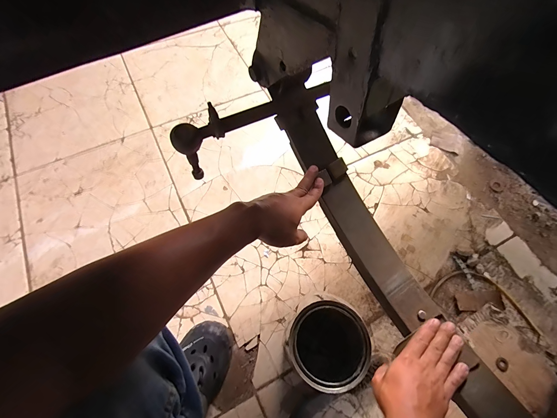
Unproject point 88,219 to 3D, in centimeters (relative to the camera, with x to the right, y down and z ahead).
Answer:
(-51.2, 2.8, 72.5)

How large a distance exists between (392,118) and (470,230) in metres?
0.629

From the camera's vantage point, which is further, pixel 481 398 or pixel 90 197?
pixel 90 197

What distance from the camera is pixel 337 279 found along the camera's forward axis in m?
0.697

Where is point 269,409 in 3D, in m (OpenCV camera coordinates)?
(-0.020, 0.424, 0.570)

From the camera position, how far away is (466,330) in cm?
64.3

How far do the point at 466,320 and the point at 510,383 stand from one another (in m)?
0.142

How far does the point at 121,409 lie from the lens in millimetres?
233

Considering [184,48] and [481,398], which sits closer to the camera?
[481,398]

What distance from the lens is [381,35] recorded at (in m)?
0.208

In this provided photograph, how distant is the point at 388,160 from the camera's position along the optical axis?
853 mm

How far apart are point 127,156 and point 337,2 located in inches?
31.41

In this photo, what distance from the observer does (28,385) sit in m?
0.165

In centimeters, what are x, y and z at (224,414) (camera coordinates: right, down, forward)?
(-11.5, 43.2, 56.7)

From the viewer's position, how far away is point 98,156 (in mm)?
820

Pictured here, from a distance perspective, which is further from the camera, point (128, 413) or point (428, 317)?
point (428, 317)

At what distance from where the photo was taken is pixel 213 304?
0.665 meters

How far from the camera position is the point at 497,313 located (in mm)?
650

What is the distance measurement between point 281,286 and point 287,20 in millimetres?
565

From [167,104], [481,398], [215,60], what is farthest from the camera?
[215,60]

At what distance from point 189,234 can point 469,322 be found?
713 mm

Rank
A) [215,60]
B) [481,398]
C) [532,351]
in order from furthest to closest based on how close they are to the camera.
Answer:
[215,60] → [532,351] → [481,398]

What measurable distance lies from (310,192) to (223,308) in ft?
1.320
